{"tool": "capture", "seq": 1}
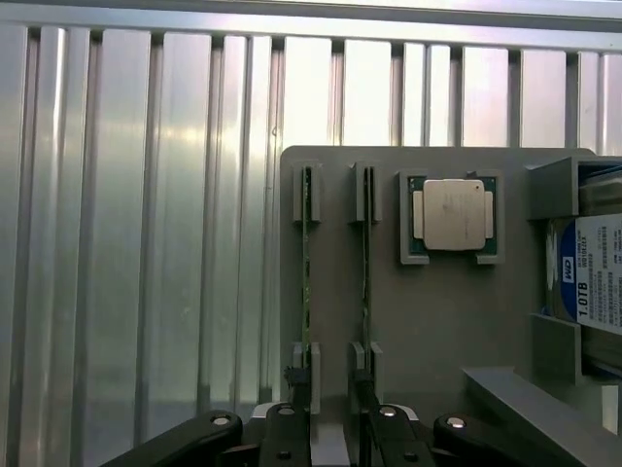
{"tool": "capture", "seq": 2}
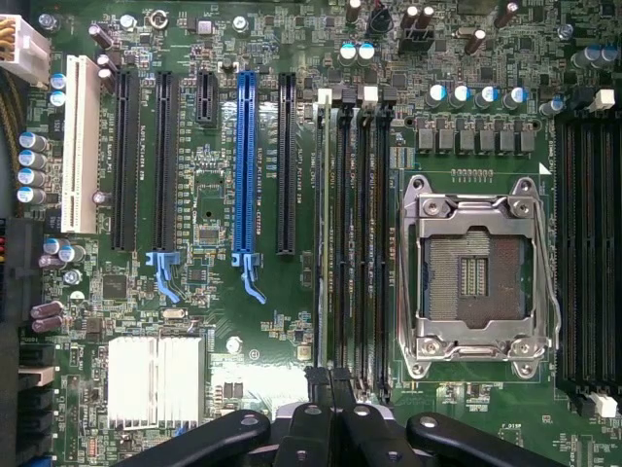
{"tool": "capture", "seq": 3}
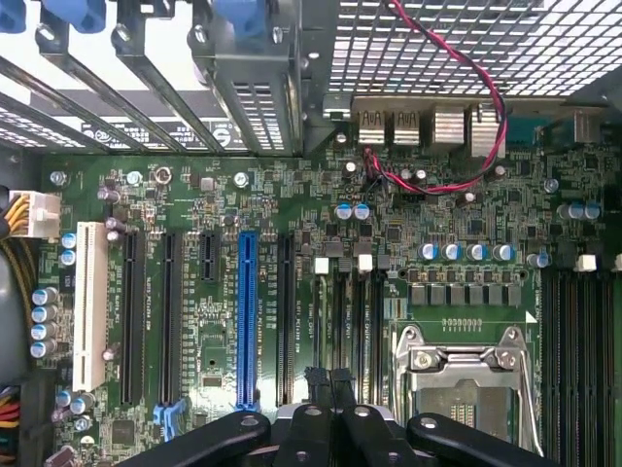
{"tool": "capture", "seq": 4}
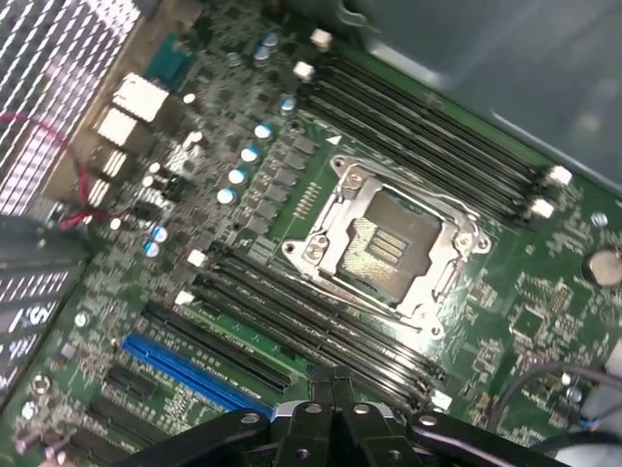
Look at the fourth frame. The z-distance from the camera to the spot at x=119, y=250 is 22 centimetres.
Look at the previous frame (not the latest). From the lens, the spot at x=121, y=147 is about 20 centimetres away.
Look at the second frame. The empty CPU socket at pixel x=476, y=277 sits 19 centimetres from the camera.
